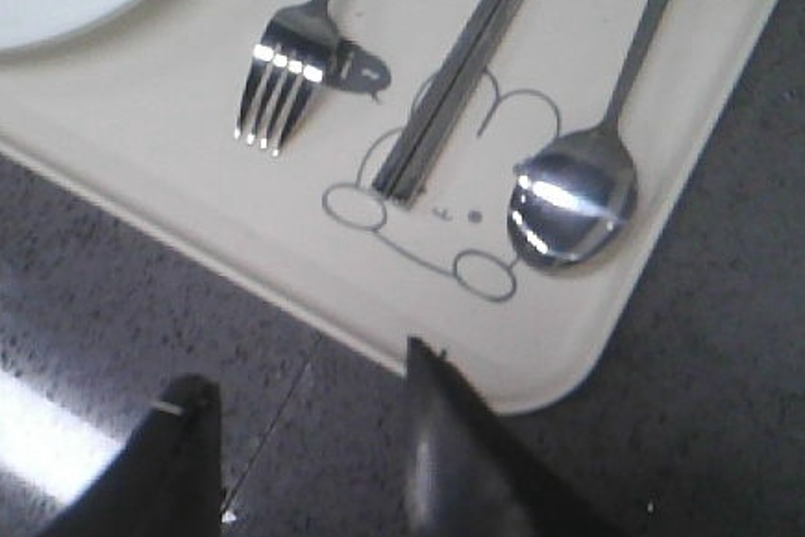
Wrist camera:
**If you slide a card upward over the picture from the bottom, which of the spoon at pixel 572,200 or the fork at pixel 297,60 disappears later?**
the fork

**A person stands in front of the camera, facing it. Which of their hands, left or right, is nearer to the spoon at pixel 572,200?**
left

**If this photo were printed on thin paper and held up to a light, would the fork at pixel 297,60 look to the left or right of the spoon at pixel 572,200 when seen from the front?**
left

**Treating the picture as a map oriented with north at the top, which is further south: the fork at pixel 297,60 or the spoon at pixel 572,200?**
the spoon

